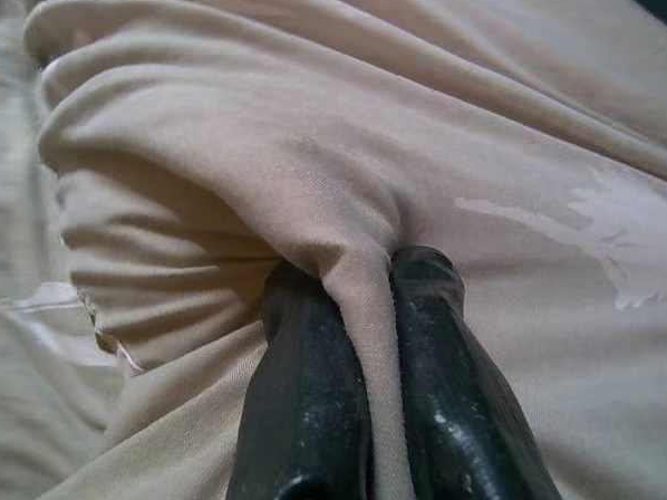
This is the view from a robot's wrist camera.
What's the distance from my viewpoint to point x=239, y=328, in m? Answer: 0.108 m
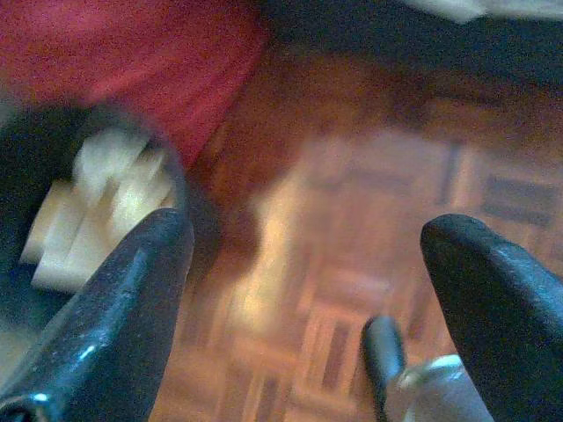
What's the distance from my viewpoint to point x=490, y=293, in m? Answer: 0.072 m
